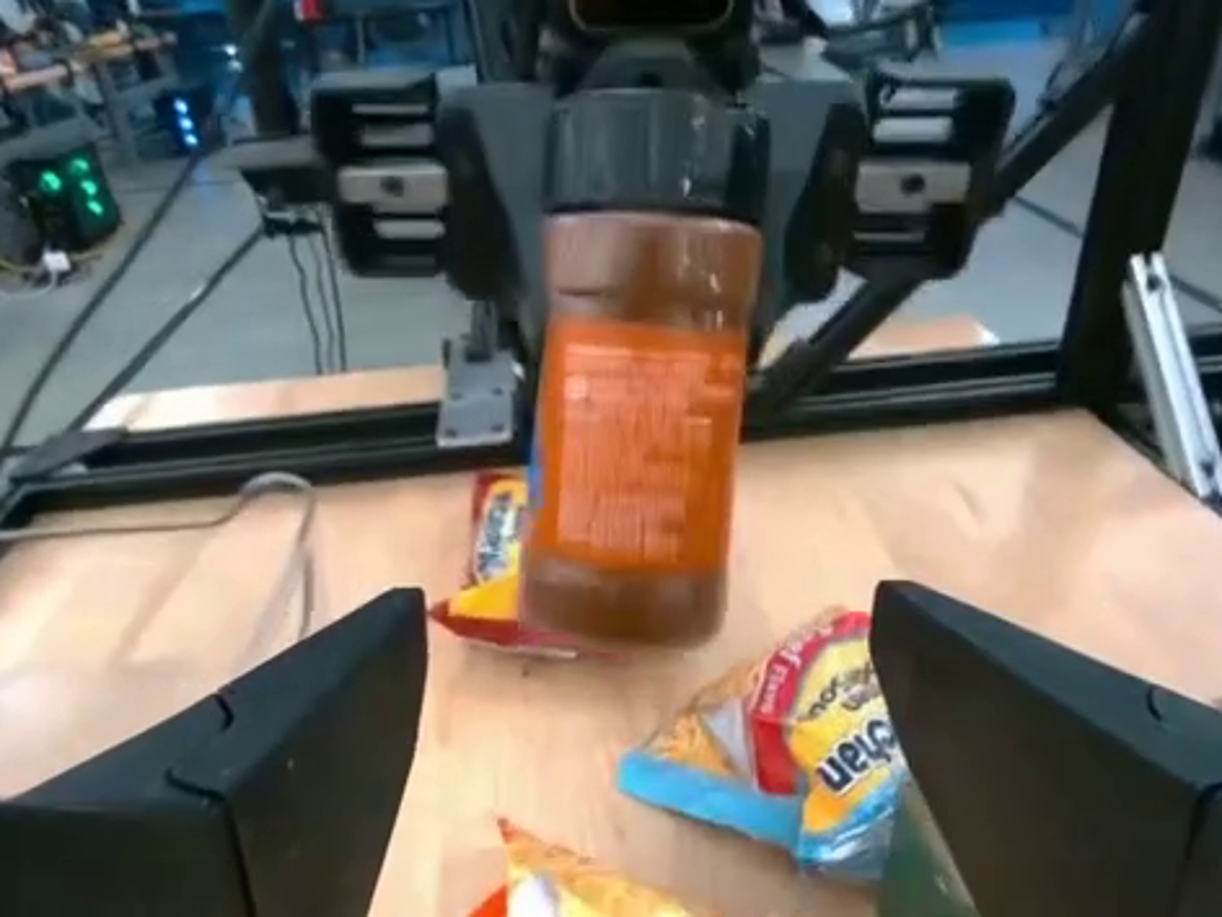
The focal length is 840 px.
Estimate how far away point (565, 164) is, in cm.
14.9
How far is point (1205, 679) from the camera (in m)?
0.362
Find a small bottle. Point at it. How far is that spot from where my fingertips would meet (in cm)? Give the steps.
Where the fingertips would meet: pixel (643, 610), depth ≈ 11.0 cm
Small bottle: pixel (653, 148), depth ≈ 14.2 cm
Ahead = object depth − fingertip depth = 14.2 − 11.0 = 3.2 cm
Right of the fingertips ≈ 0.5 cm
Down from the fingertips ≈ -7.2 cm
Straight-line distance = √(ahead² + right² + down²) = √(3.2² + 0.5² + (-7.2)²) = 7.9 cm
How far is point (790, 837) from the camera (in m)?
0.301
